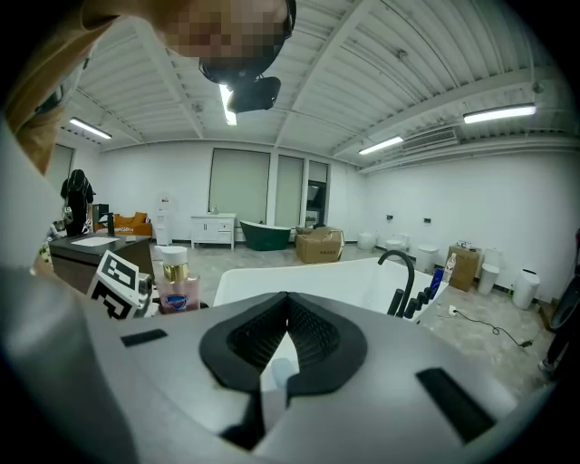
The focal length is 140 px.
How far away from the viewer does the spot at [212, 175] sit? Depth: 315.6 centimeters.
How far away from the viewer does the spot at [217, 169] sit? Depth: 317.0 centimeters.
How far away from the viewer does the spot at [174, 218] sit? Depth: 290.3 centimeters.
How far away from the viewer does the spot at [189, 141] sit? Depth: 276.7 centimeters.
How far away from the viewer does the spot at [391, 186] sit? Depth: 329.2 centimeters.
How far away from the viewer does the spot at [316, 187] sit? Depth: 409.4 centimeters.
